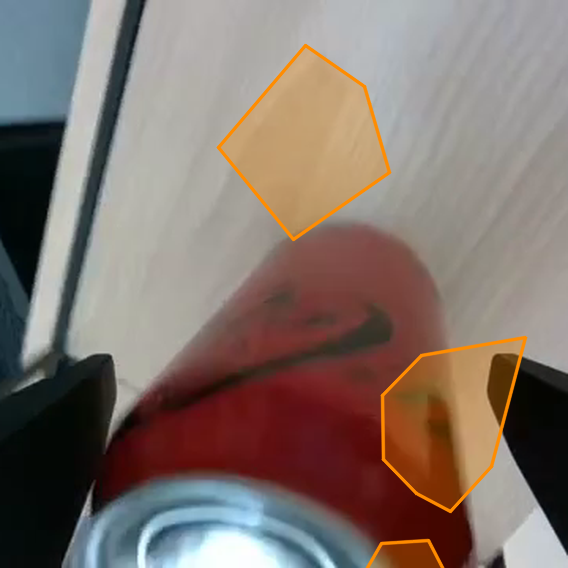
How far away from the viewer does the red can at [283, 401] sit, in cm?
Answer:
7.8
